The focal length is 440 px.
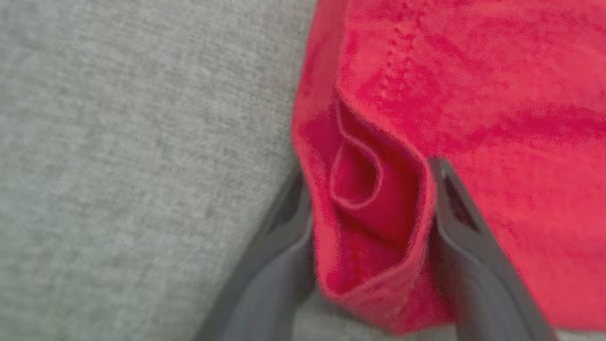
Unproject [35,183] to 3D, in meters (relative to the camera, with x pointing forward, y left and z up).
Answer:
(0.081, 0.044, -0.002)

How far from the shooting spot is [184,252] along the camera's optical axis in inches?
3.24

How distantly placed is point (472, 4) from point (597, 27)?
4.0 cm

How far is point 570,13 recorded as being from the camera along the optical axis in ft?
0.332

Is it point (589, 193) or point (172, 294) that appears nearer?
point (172, 294)

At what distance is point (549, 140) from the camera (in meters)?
0.104

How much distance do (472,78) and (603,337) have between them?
0.236 feet

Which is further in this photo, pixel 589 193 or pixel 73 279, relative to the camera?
pixel 589 193

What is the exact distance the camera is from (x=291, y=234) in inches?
3.13

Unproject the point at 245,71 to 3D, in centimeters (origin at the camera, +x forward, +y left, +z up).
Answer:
(9.9, 1.2, 2.2)

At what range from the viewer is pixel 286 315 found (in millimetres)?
73

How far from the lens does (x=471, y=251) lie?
0.074 m

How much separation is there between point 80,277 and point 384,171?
5.6cm

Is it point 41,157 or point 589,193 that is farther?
point 589,193

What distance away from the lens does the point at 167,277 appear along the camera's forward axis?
8.0 cm

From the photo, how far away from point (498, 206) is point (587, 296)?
32mm

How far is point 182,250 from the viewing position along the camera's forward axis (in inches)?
3.24

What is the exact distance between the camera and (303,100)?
0.319 feet

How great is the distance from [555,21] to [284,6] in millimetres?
70

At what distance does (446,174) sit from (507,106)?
0.028 m

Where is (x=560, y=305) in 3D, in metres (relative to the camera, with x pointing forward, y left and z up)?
(0.096, -0.060, -0.032)
